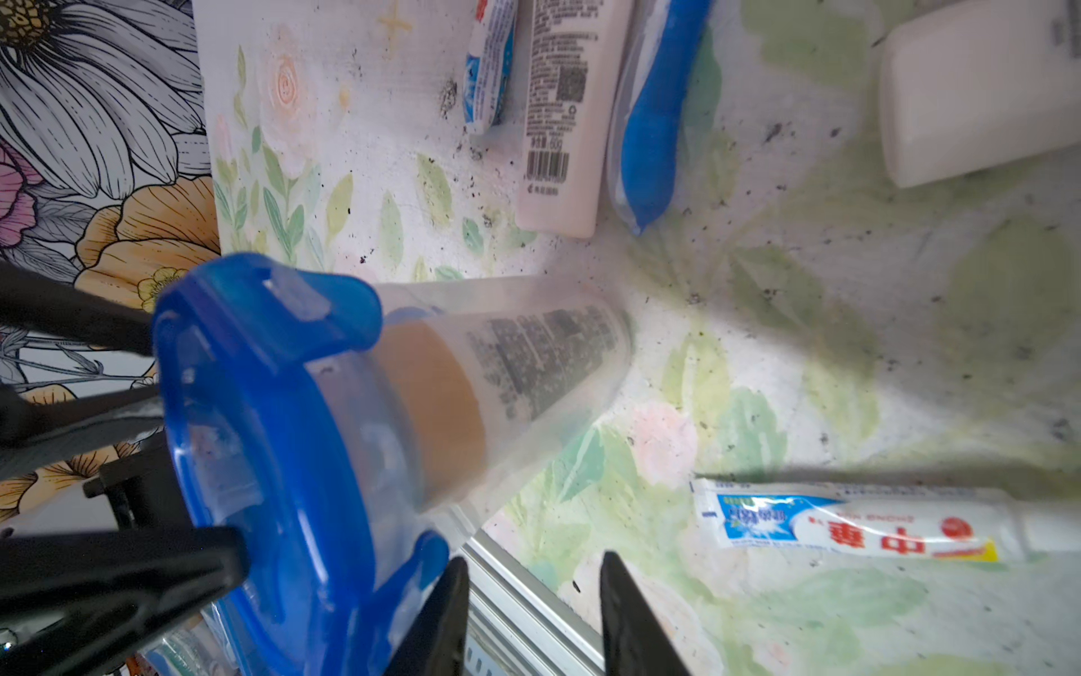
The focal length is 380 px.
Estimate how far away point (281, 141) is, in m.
0.32
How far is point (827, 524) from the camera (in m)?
0.14
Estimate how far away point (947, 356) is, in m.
0.12
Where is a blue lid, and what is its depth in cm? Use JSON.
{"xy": [253, 318], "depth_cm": 6.9}
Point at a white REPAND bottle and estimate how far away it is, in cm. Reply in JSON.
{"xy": [580, 29], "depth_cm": 13.6}
